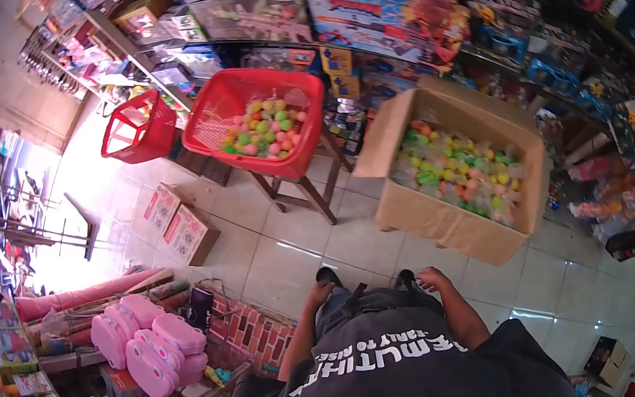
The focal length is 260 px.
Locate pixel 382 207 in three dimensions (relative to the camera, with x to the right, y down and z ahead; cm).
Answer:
(16.1, 2.1, 64.5)

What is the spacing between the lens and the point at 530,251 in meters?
1.189

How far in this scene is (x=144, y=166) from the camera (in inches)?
74.62

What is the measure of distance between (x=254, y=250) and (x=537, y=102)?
1.701m

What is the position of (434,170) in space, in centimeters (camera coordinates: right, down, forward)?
(33.2, -8.3, 69.7)

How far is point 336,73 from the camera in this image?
86.9 centimetres

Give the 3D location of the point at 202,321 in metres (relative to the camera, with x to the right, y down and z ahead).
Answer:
(-0.719, 0.732, 1.372)

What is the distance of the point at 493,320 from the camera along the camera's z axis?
1.153 meters

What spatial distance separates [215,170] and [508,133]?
147.3 centimetres

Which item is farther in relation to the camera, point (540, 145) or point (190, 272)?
point (190, 272)

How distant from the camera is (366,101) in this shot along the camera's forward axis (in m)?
1.370

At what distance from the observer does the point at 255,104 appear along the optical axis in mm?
824

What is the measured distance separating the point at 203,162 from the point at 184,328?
87.4 centimetres

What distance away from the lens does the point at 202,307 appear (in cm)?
138.7

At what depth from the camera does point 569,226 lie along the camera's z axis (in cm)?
112.6

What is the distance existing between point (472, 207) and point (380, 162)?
0.989 ft

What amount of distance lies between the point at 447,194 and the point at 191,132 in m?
0.772

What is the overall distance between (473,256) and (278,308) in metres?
1.131

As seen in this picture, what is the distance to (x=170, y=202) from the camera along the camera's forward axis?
5.012 ft

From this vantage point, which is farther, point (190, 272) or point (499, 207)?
point (190, 272)
